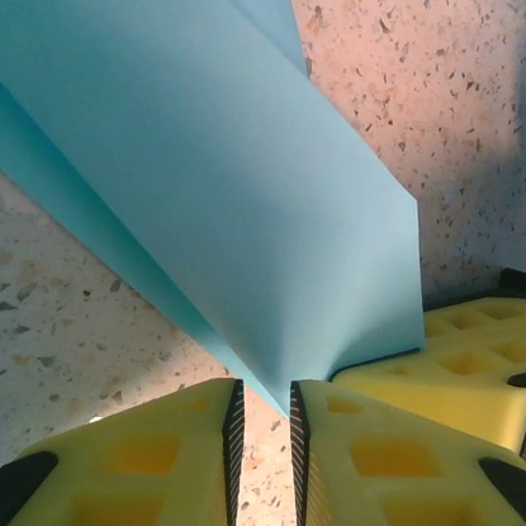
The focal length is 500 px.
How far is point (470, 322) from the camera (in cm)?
12.6
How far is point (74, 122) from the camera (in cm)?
7.9
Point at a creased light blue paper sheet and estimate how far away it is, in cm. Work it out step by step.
Location: (194, 127)
Opposite edges: (86, 180), (259, 29)
Apparent size = √((259 − 86)² + (180 − 29)²) = 230 px
Actual size ≈ 4.1 cm
Distance = focal length × actual size / apparent size = 500 × 4.1 / 230 = 8.9 cm
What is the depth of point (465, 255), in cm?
15.8
